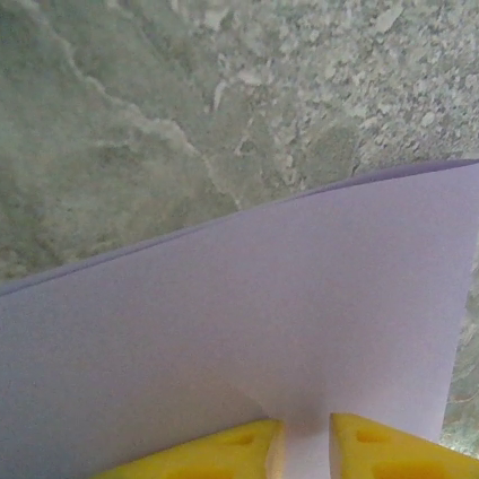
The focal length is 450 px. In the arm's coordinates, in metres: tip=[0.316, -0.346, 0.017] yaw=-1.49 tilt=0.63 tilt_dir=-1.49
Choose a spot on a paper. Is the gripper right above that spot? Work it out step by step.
Paper: pixel (264, 328)
Going straight down, the gripper lands at: (293, 432)
Error right in the picture ≈ -0.006 m
Error up in the picture ≈ 0.029 m
Picture right, in the arm's axes = (cos(yaw), sin(yaw)) = (cos(-1.49), sin(-1.49)) = (0.081, -0.997)
Picture up, in the arm's axes = (-sin(yaw), cos(yaw)) = (0.997, 0.081)
Move = error right × picture right + error up × picture up = -0.006 × (0.081, -0.997) + 0.029 × (0.997, 0.081) = (0.028, 0.008) m
Goal = tip + move = (0.316, -0.346) + (0.028, 0.008) = (0.344, -0.338) m
Length of the move = √(0.028² + 0.008²) = 0.029 m
Lined up (within 0.02 m)? 0.029 ≥ 0.02, so no
